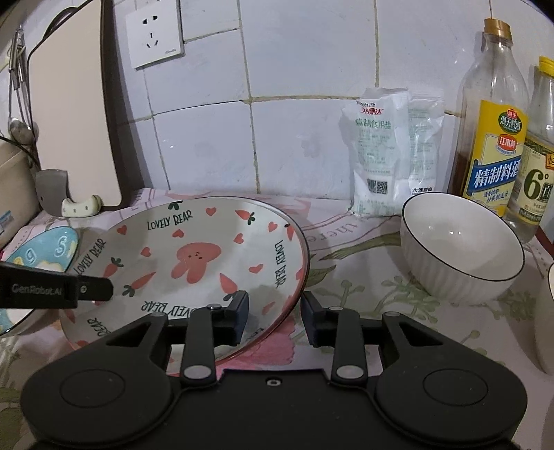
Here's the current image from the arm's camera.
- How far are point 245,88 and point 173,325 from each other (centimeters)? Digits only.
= 28.1
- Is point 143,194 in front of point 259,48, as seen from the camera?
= no
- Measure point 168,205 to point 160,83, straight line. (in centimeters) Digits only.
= 19.1
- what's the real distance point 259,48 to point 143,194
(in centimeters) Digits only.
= 27.5
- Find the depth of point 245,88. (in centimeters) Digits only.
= 26.9
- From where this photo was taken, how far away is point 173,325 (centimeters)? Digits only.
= 8.8
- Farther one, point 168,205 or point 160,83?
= point 160,83
